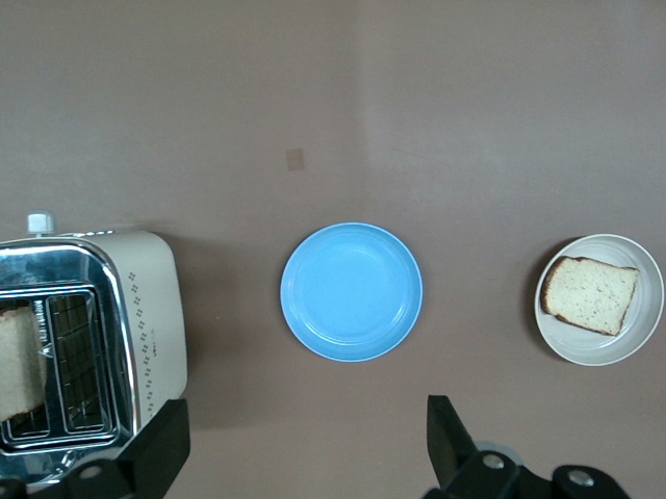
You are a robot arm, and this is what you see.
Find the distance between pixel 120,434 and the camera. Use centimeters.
roughly 40.6 cm

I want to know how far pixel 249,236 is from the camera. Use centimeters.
roughly 57.0 cm

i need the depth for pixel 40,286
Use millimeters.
roughly 380 mm

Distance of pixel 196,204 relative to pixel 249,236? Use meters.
roughly 0.085 m

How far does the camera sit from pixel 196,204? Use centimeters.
roughly 56.0 cm

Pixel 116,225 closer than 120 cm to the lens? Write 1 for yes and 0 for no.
1

